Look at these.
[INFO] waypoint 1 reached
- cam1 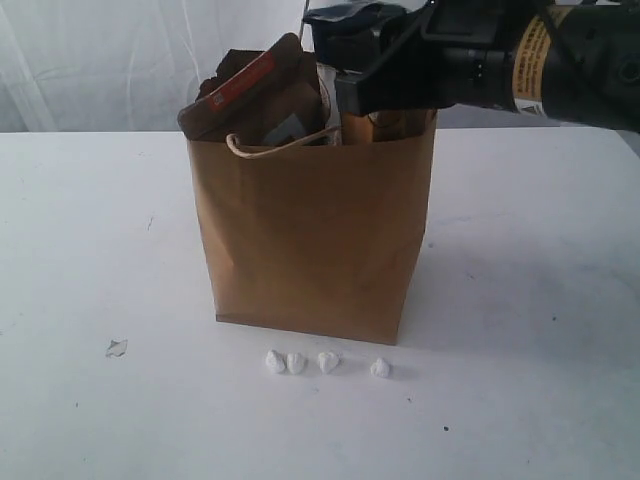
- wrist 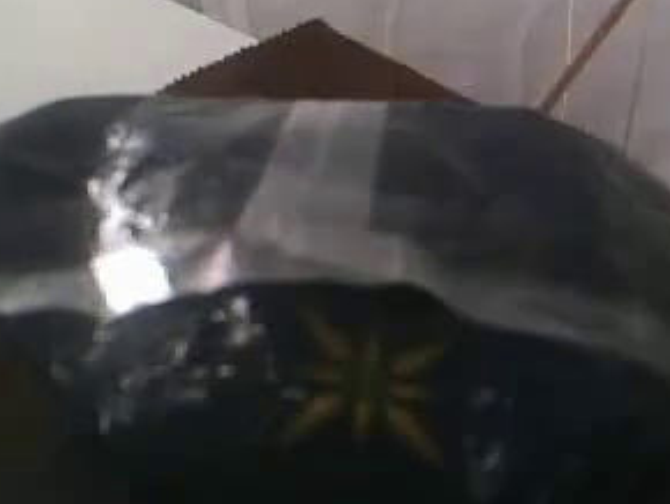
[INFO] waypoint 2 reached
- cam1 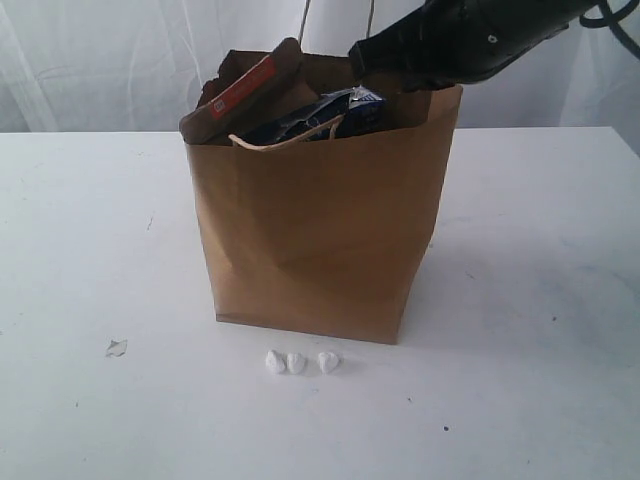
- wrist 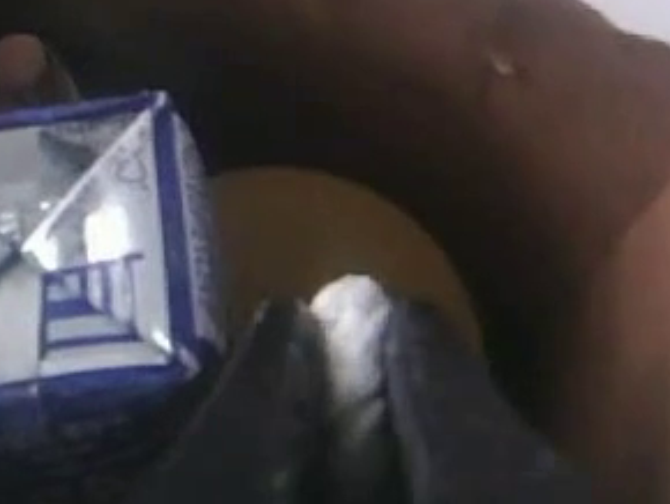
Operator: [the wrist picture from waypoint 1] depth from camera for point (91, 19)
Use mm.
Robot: 841 mm
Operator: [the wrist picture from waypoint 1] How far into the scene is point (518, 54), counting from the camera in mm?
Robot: 782 mm
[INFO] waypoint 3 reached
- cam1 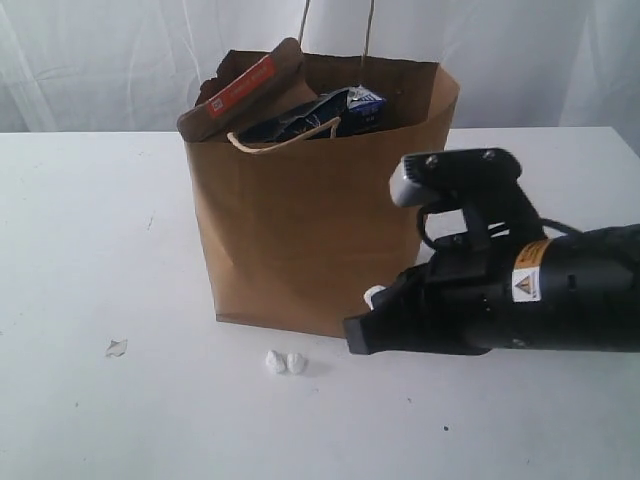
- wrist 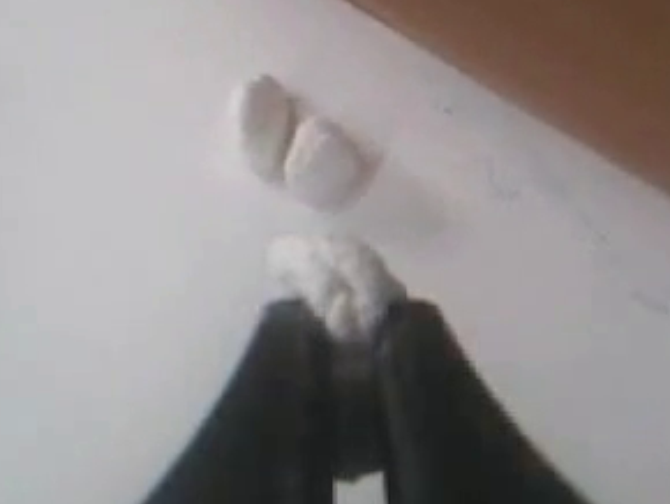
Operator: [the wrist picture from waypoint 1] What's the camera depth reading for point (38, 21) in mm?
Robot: 839 mm
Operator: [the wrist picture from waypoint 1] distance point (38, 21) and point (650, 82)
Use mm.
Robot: 445 mm
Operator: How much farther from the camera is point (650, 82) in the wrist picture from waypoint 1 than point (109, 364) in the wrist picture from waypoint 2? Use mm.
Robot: 581 mm
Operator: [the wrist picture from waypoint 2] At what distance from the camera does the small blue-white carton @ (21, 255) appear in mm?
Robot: 145 mm
